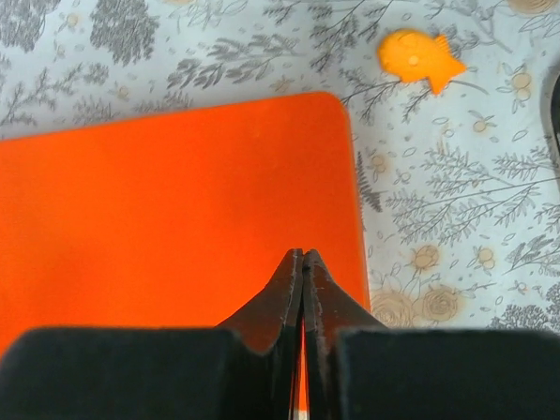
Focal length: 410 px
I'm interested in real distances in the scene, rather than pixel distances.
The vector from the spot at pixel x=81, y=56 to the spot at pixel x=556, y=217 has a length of 39.6 cm.
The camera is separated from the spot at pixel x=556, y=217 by 28.7 cm.
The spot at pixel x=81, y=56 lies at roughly 34.3 cm from the camera.
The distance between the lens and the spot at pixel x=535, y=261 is 29.3 cm.
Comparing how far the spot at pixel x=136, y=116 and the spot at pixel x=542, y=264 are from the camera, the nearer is the spot at pixel x=542, y=264.
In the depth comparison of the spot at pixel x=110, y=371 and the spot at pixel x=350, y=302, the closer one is the spot at pixel x=110, y=371.
